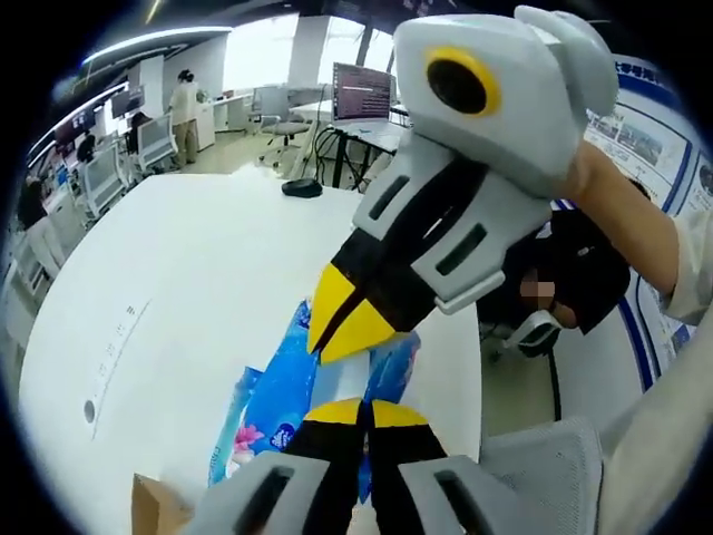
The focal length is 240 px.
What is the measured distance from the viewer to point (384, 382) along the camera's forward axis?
122 millimetres

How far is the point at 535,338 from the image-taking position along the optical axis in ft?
2.447

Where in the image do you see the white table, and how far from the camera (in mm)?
[191, 279], 325 mm

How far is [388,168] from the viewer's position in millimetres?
104

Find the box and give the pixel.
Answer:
(156, 512)

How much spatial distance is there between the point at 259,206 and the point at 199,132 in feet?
11.091

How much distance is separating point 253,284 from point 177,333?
0.492 feet

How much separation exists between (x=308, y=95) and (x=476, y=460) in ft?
14.508

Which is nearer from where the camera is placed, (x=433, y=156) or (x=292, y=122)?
(x=433, y=156)

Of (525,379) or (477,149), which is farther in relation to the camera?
(525,379)

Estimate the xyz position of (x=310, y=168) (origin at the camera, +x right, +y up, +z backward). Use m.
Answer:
(-0.603, 1.283, -2.182)

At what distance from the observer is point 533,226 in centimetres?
7.2

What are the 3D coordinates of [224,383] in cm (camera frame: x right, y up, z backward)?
(-18.2, -11.8, -24.3)

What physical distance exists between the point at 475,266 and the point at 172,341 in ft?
1.252

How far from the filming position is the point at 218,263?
0.357 m

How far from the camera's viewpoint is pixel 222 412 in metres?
0.219

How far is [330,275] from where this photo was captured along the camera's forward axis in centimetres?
11.0

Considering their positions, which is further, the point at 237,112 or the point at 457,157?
the point at 237,112

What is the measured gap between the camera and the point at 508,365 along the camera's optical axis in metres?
1.204
